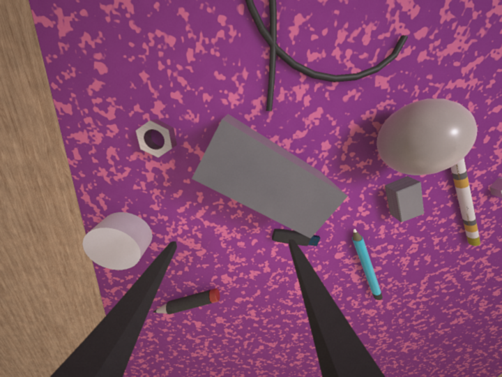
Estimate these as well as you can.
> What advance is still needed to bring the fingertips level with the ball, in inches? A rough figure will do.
1 in more.
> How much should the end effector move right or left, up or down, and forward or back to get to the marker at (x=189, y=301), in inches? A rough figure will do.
The move is 3 in left, 6 in down and 2 in forward.
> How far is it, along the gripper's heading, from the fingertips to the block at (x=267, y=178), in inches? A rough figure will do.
About 1 in, forward only.
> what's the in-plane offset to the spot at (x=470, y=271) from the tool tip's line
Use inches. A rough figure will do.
You'd go 12 in right and 5 in down.
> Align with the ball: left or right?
My answer: right.
